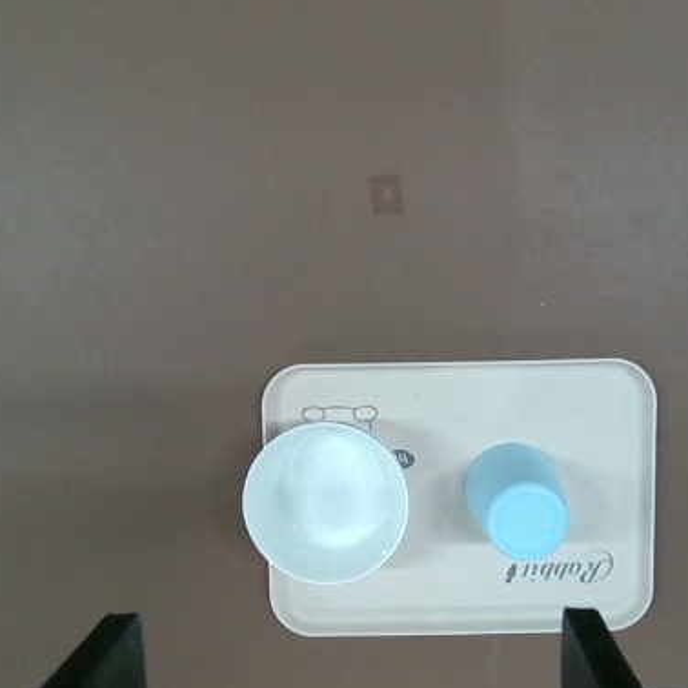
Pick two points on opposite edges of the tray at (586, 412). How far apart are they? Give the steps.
Real span ≈ 22.0 cm
Edge pixels: (458, 363), (463, 633)
Span in the image = sqrt((463 - 458)^2 + (633 - 363)^2) = 270 px
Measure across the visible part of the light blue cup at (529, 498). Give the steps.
Real span ≈ 6.4 cm
Edge pixels: (474, 514), (561, 489)
Span in the image = sqrt((561 - 474)^2 + (514 - 489)^2) = 91 px
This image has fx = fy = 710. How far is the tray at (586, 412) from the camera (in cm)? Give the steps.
Depth = focal length * real span / span in the image = 710 * 22.0 / 270 = 57.9 cm
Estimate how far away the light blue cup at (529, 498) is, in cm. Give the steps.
Depth = focal length * real span / span in the image = 710 * 6.4 / 91 = 49.9 cm
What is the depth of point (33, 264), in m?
0.548
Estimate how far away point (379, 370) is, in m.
0.553
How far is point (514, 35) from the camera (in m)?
0.527
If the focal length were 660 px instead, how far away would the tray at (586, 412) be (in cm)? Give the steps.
Depth = focal length * real span / span in the image = 660 * 22.0 / 270 = 53.8 cm
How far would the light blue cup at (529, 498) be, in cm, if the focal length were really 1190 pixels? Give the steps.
Depth = focal length * real span / span in the image = 1190 * 6.4 / 91 = 83.7 cm
